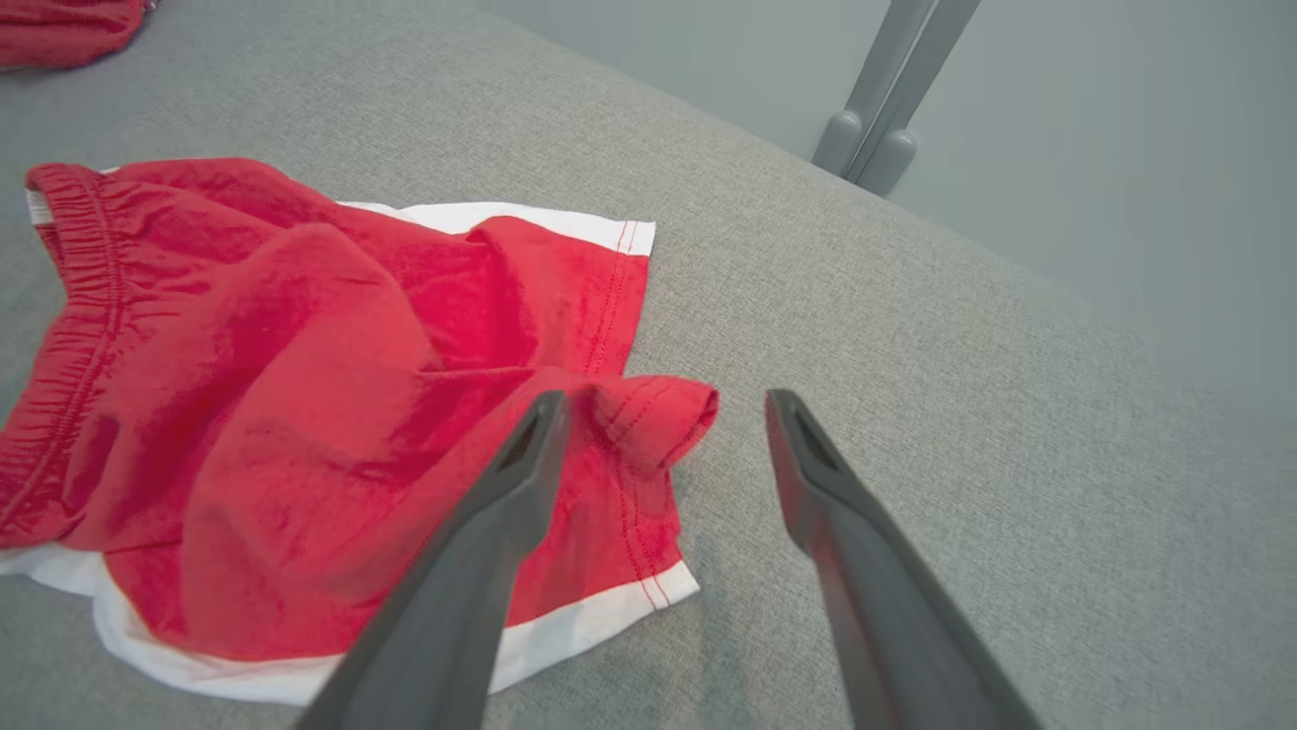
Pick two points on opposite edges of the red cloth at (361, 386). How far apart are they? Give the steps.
True size ≈ 18.1 cm
Opposite edges: (334, 652), (380, 214)
Size in pixels = sqrt((380 - 334)^2 + (652 - 214)^2) = 440 px
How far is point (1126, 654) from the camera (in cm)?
20.1
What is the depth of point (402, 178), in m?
0.28
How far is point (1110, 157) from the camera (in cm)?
47.5
